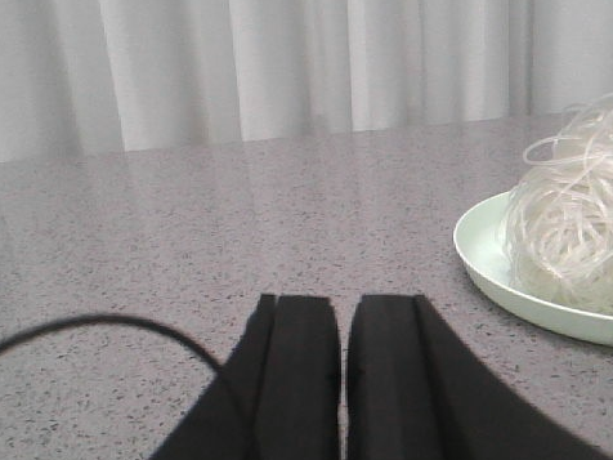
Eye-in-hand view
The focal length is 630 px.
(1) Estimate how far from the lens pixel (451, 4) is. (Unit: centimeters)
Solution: The depth is 67.1 centimeters.
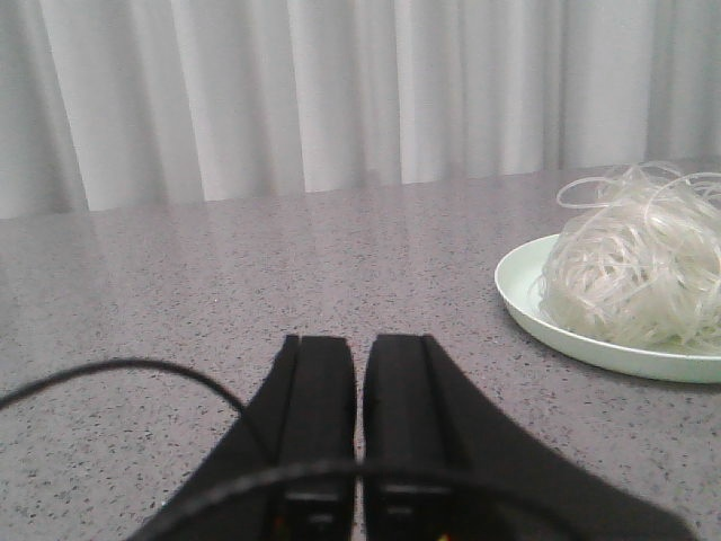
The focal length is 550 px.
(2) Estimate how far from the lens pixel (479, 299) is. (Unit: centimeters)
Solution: The depth is 37.6 centimeters.
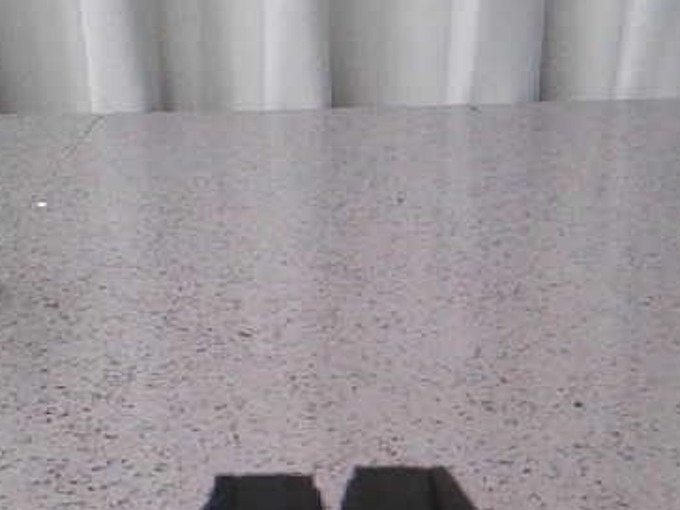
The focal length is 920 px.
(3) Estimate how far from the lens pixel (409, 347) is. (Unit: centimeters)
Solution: The depth is 34.9 centimeters.
